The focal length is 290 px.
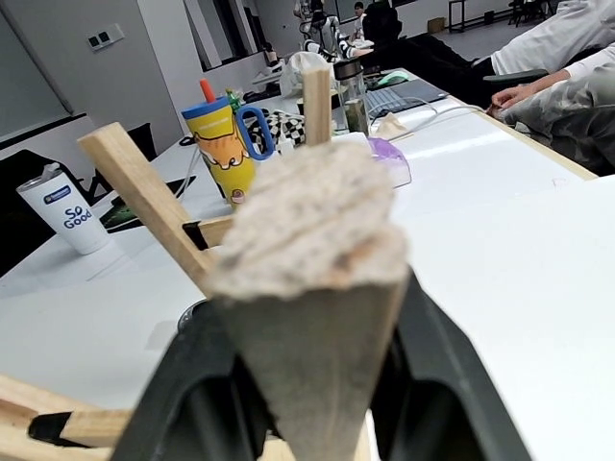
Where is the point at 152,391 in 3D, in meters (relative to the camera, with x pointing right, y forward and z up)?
(-0.029, 0.054, -0.027)

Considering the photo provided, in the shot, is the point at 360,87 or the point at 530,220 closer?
the point at 530,220

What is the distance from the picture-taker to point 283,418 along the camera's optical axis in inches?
2.67

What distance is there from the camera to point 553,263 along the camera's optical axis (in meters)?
0.293

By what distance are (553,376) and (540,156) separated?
0.385m

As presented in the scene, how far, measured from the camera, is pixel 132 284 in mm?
485

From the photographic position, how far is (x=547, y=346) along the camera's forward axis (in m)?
0.233

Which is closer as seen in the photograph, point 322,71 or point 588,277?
point 322,71

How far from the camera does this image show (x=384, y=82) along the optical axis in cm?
115.8

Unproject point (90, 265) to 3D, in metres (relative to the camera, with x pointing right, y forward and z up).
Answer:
(-0.445, 0.587, -0.043)

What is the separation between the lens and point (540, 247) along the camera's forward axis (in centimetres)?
31.5

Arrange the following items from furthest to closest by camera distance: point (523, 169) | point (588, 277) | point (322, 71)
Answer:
point (523, 169) > point (588, 277) > point (322, 71)

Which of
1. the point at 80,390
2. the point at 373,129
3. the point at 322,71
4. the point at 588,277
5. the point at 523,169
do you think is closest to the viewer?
the point at 322,71

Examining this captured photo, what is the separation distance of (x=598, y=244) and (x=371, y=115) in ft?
2.247

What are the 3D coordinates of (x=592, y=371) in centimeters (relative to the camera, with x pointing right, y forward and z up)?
(20.3, 20.9, -9.2)

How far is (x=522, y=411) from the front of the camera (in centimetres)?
20.2

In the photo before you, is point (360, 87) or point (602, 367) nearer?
point (602, 367)

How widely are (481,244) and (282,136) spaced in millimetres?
513

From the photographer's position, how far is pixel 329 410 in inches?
2.59

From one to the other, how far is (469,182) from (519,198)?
0.080 m

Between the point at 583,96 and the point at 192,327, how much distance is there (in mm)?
932

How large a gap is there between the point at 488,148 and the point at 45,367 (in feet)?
2.490

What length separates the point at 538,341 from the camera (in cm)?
23.7
